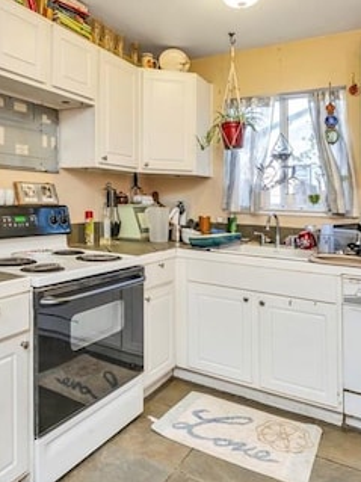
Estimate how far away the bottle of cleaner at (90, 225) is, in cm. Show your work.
Opposite edges: (89, 209), (89, 246)
True size ≈ 27.0 cm
Apparent size = 246 - 209 = 37 px
Focal length ≈ 410 px
Distance from the camera = focal length · true size / apparent size = 410 · 27.0 / 37 = 299.2 cm
